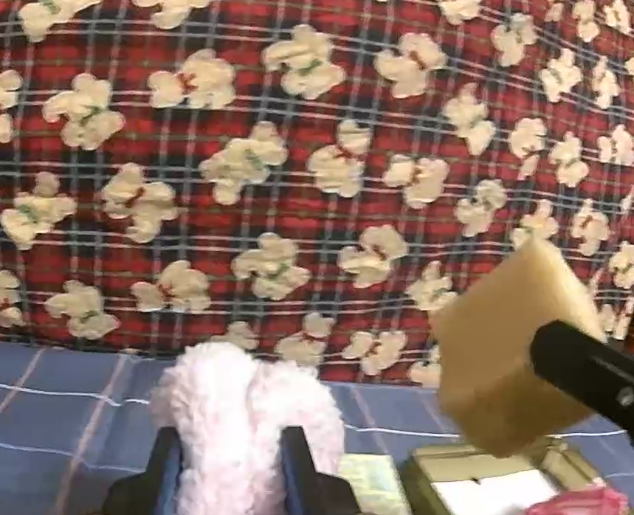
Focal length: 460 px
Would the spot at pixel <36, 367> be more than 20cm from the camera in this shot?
yes
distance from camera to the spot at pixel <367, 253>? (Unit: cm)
47.9
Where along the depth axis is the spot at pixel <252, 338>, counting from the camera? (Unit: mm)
475
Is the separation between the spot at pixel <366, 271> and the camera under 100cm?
yes
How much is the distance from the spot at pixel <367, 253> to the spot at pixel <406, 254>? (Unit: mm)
47
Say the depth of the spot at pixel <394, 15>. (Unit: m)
0.409
